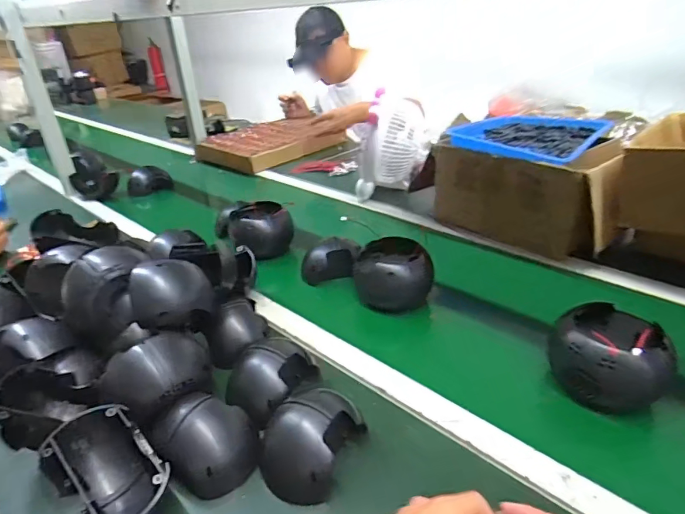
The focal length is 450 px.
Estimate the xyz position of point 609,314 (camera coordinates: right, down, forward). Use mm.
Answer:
(345, 75, 598)

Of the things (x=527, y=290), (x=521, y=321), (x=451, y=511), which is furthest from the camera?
(x=527, y=290)

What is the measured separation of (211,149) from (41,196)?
585mm

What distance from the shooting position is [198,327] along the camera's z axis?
648 millimetres

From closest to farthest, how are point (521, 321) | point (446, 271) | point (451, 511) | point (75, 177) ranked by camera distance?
point (451, 511), point (521, 321), point (446, 271), point (75, 177)

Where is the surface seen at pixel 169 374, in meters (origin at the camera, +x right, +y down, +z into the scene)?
(-0.201, 0.135, 0.515)

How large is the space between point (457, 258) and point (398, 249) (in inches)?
7.91

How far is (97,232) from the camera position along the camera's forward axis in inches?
30.09

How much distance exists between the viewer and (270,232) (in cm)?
89.3

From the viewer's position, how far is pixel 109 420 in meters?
0.48

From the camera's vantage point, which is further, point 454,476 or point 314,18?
point 314,18

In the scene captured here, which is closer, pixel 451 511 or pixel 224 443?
pixel 451 511

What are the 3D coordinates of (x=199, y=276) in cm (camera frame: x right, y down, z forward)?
(-19.7, 2.7, 61.0)

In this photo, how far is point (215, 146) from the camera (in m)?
1.45

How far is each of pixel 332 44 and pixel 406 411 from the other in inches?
55.08

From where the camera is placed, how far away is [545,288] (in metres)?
0.79

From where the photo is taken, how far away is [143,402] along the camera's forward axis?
494 millimetres

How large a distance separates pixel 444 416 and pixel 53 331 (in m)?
0.55

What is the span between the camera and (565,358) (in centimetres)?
54.9

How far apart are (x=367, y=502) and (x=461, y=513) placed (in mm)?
133

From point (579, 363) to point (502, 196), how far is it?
1.409 ft

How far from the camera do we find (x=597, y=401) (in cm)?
53.8

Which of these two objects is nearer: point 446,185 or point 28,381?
point 28,381
